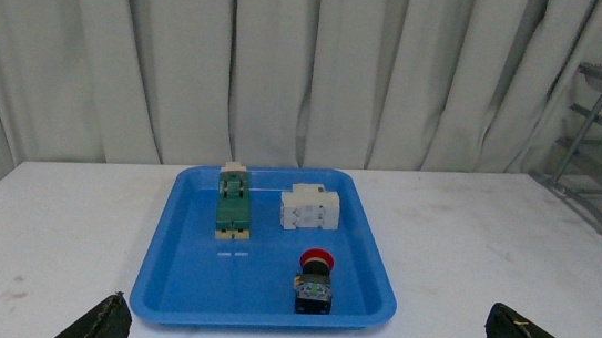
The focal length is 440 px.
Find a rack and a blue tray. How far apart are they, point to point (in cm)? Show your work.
Rack: pixel (597, 177), depth ≈ 64.6 cm
Blue tray: pixel (197, 279), depth ≈ 50.6 cm
Offset in the image plane ≈ 58.2 cm
Depth offset = 64.6 - 50.6 = 14.0 cm
Total distance = √(offset in the image plane² + depth offset²) = √(58.2² + 14.0²) = 59.9 cm
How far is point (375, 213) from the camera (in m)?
0.639
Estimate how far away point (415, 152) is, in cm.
73.5
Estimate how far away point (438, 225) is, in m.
0.614
